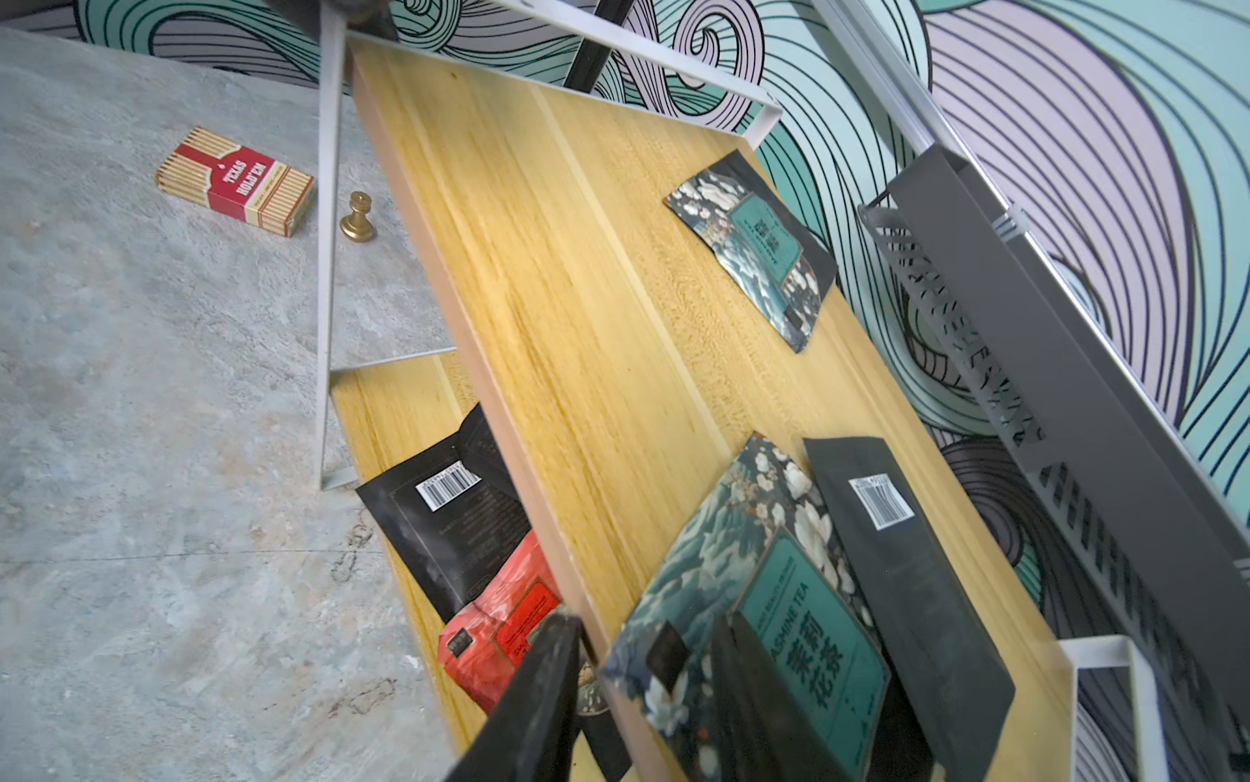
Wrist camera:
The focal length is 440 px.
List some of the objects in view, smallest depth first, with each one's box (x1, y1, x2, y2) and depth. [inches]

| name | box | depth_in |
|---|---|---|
| black packet | [805, 437, 1014, 782] | 5.1 |
| red packet | [438, 531, 561, 714] | 8.5 |
| black packet | [357, 433, 530, 622] | 9.3 |
| red packet | [156, 127, 314, 237] | 15.1 |
| brass chess pawn | [340, 191, 376, 243] | 17.2 |

